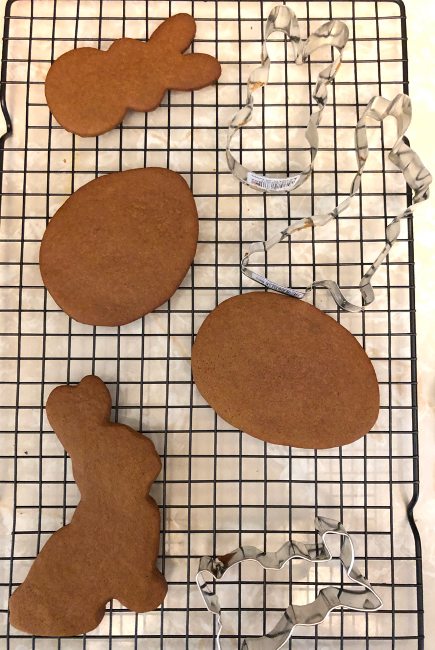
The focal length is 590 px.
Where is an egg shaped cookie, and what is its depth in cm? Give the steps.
Pixel: (285, 372)
Endpoints: (199, 329), (376, 418)
Span in pixels = √((376 - 199)² + (418 - 329)²) = 198 px
Physical span ≈ 11.2 cm
Depth = focal length · physical span / span in pixels = 590 · 11.2 / 198 = 33.4 cm
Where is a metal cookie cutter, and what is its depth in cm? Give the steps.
Pixel: (261, 78)
Endpoints: (259, 190), (329, 21)
Span in pixels = √((329 - 259)² + (190 - 21)²) = 183 px
Physical span ≈ 10.5 cm
Depth = focal length · physical span / span in pixels = 590 · 10.5 / 183 = 33.9 cm
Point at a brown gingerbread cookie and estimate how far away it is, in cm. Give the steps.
Pixel: (97, 523)
Endpoints: (81, 632), (102, 383)
Span in pixels = √((102 - 81)² + (632 - 383)²) = 250 px
Physical span ≈ 13.9 cm
Depth = focal length · physical span / span in pixels = 590 · 13.9 / 250 = 32.8 cm
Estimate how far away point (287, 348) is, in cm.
33.7
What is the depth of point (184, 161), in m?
0.354
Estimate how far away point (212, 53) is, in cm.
35.9
